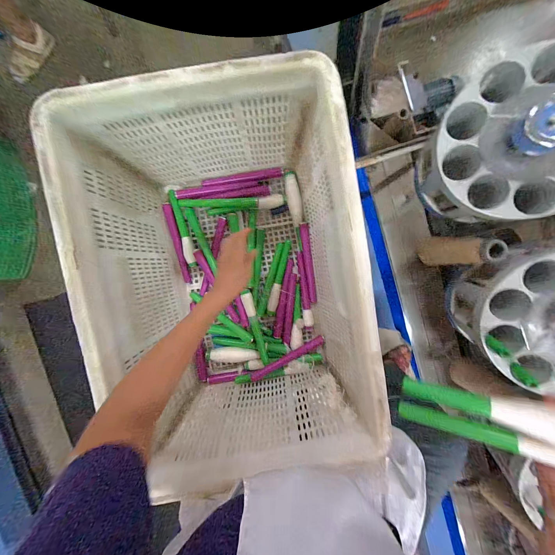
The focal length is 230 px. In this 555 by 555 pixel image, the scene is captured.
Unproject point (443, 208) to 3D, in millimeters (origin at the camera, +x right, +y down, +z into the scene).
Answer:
(368, -153, 515)

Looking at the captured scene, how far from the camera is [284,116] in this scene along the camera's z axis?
40.3 cm

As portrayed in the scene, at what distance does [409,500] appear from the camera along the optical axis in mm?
404

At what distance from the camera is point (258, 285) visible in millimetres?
603

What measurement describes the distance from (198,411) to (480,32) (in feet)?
6.521

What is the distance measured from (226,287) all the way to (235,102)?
0.968 ft

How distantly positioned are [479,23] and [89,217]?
1.848 metres

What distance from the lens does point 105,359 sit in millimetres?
349

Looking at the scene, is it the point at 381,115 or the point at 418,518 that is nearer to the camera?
the point at 418,518

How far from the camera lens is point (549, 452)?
0.239 meters

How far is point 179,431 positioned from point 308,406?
0.252 metres

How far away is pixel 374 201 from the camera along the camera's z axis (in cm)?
98.7

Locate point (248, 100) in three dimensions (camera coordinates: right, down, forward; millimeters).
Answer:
(-46, -275, 363)

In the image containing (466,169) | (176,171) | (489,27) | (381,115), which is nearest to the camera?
(466,169)

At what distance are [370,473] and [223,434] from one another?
279mm

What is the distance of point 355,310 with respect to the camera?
14.34 inches

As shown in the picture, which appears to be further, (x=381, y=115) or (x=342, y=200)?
(x=381, y=115)

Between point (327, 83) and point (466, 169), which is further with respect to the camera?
point (466, 169)

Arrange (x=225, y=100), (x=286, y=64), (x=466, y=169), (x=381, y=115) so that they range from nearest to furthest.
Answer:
(x=286, y=64) < (x=225, y=100) < (x=466, y=169) < (x=381, y=115)

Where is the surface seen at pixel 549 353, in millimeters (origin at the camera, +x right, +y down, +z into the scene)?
(458, 128, 393)

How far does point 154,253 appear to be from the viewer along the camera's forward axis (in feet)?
1.745

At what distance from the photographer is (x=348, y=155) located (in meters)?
0.321

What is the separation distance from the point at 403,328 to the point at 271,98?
40.40 inches
